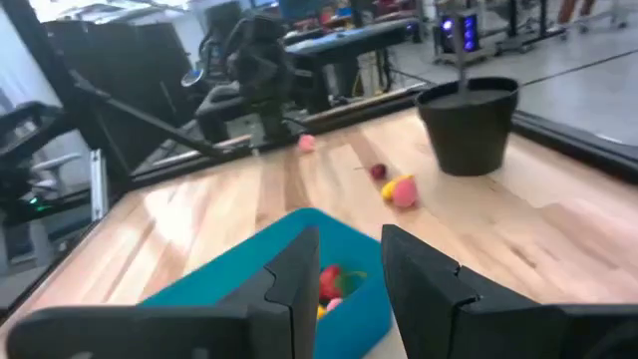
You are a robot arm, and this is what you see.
What would you say the width of the plant pot seen at (469, 124) is, in mm?
Approx. 97 mm.
So how far away from us is the plant pot seen at (469, 124) in this picture, in mm?
Approx. 371 mm.
